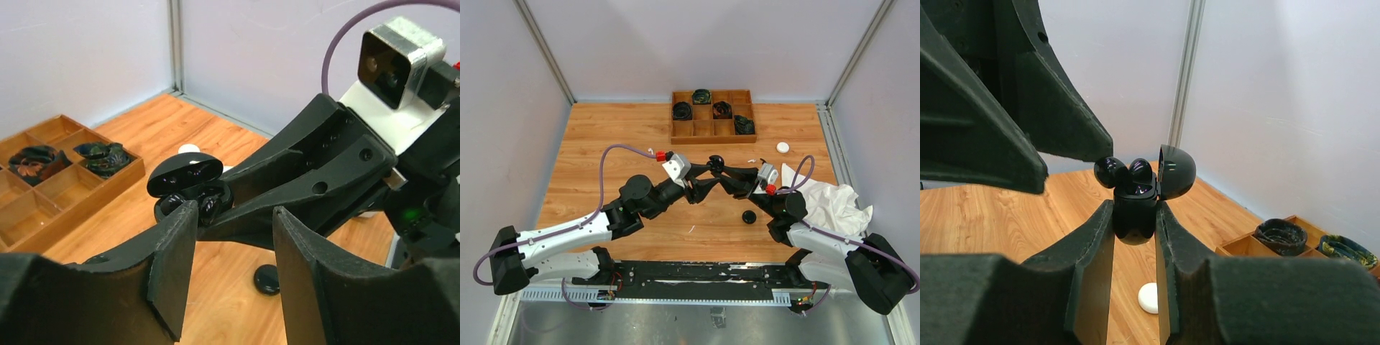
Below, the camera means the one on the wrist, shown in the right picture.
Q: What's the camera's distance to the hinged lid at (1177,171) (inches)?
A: 4.9
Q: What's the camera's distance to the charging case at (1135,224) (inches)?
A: 4.9
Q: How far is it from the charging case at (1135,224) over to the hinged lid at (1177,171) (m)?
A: 0.030
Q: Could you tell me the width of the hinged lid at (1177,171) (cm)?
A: 1.8
